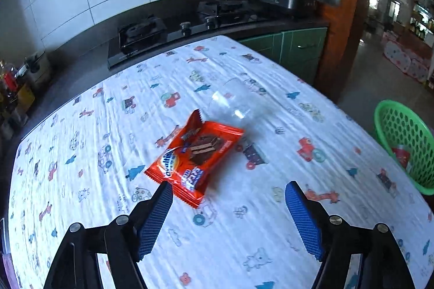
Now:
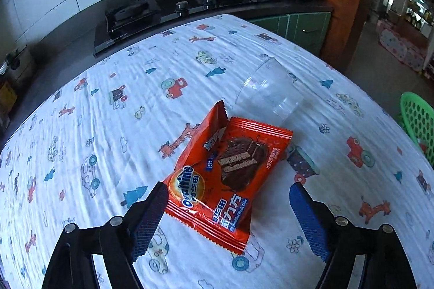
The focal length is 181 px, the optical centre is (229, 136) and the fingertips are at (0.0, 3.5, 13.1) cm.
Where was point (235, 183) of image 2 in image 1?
[198, 161]
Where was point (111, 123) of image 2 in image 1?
[122, 123]
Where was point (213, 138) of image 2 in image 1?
[188, 133]
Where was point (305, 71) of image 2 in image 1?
[276, 86]
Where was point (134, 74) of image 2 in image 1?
[141, 87]
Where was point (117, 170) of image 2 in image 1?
[125, 155]
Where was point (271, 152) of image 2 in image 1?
[225, 143]
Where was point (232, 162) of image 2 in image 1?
[199, 148]
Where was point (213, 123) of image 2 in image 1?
[190, 124]
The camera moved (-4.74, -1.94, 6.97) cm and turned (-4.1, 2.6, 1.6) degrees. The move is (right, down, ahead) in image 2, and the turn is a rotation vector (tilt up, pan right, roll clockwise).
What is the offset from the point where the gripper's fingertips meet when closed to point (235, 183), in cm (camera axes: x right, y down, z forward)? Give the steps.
Same point in image 1: (198, 161)
Lens distortion: small
Without the rotation = (198, 161) rotated by (4.1, -2.6, -1.6) degrees = (190, 149)
Shift in x = 190 - 235 = -45 px
Pixels from centre = 190 - 229 = -39 px
Depth = (focal length × move right - pixels from centre × move ahead) / shift = (181 × (-4.74) - (-39) × 6.97) / (-45) = (-857.94 - (-271.83)) / (-45) = -586.11 / (-45) = 13.0 cm
Right of the camera = (x - centre x) × depth / focal length = (235 - 229) × 13.0 / 181 = 0.4 cm
Down from the camera = (y - centre y) × depth / focal length = (183 - 136) × 13.0 / 181 = 3.4 cm
From the fingertips = (right, down, depth) - fingertips = (0.4, 3.4, 13.0) - (0.0, 3.5, 13.1) = (0.4, -0.1, -0.1) cm
Is that point where the fingertips would close? yes
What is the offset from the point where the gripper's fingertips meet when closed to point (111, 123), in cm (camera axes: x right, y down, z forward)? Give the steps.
Same point in image 1: (122, 123)
Lens distortion: noticeable, but triangulation still works here
Without the rotation = (122, 123) rotated by (4.1, -2.6, -1.6) degrees = (109, 113)
Shift in y = 113 - 123 = -10 px
Pixels from centre = 113 - 136 = -23 px
Depth = (focal length × move down - pixels from centre × move ahead) / shift = (181 × (-1.94) - (-23) × 6.97) / (-10) = (-351.14 - (-160.31)) / (-10) = -190.83 / (-10) = 19.1 cm
Right of the camera ≈ -14.8 cm
Down from the camera ≈ -1.6 cm
From the fingertips = (right, down, depth) - fingertips = (-14.8, -1.6, 19.1) - (0.0, 3.5, 13.1) = (-14.8, -5.1, 6.0) cm
Is that point where the fingertips would close? no
